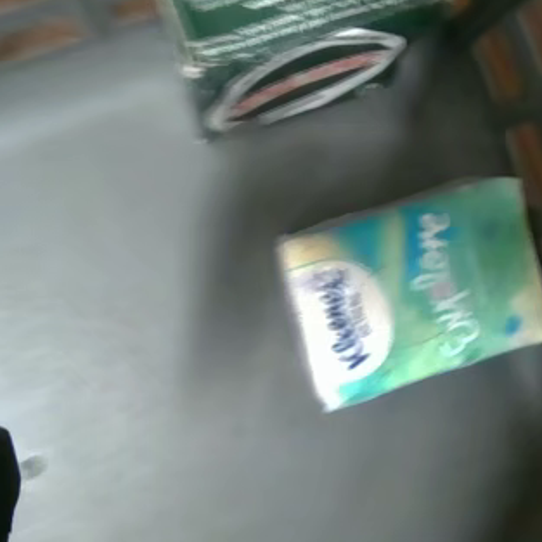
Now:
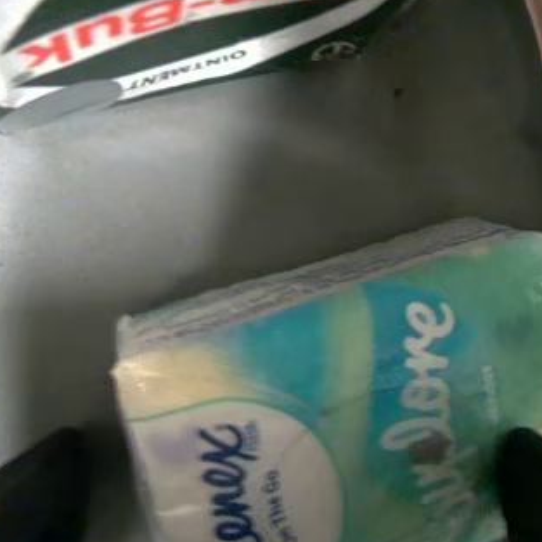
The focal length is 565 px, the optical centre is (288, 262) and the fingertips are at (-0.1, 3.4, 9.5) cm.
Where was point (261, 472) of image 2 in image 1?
[349, 296]
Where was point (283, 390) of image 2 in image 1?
[358, 256]
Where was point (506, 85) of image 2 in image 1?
[471, 98]
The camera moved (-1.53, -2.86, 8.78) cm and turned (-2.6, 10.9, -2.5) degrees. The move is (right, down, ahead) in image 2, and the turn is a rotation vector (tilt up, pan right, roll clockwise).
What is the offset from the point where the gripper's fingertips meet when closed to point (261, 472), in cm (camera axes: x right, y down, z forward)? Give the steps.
In image 1: (349, 296)
Lens distortion: small
Without the rotation = (349, 296) rotated by (2.6, -10.9, 2.5) degrees = (240, 270)
Parallax in y = 270 - 472 = -202 px
Pixels from centre = 270 - 262 = 8 px
Depth = (focal length × move down - pixels from centre × move ahead) / parallax = (565 × (-2.86) - 8 × 8.78) / (-202) = (-1615.9 - 70.24) / (-202) = -1686.14 / (-202) = 8.3 cm
Right of the camera = (x - centre x) × depth / focal length = (261 - 288) × 8.3 / 565 = -0.4 cm
Down from the camera = (y - centre y) × depth / focal length = (472 - 262) × 8.3 / 565 = 3.1 cm
Offset = (right, down, depth) - fingertips = (-0.4, 3.1, 8.3) - (-0.1, 3.4, 9.5) = (-0.3, -0.3, -1.2) cm
Between the fingers? yes
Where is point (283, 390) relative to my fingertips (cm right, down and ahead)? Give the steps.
In image 1: (358, 256)
Lens distortion: small
Without the rotation = (358, 256) rotated by (2.6, -10.9, 2.5) degrees = (251, 231)
Parallax in y = 231 - 390 = -159 px
Pixels from centre = 231 - 262 = -31 px
Depth = (focal length × move down - pixels from centre × move ahead) / parallax = (565 × (-2.86) - (-31) × 8.78) / (-159) = (-1615.9 - (-272.18)) / (-159) = -1343.72 / (-159) = 8.5 cm
Right of the camera = (x - centre x) × depth / focal length = (283 - 288) × 8.5 / 565 = -0.1 cm
Down from the camera = (y - centre y) × depth / focal length = (390 - 262) × 8.5 / 565 = 1.9 cm
Offset = (right, down, depth) - fingertips = (-0.1, 1.9, 8.5) - (-0.1, 3.4, 9.5) = (0.0, -1.5, -1.0) cm
Between the fingers? maybe
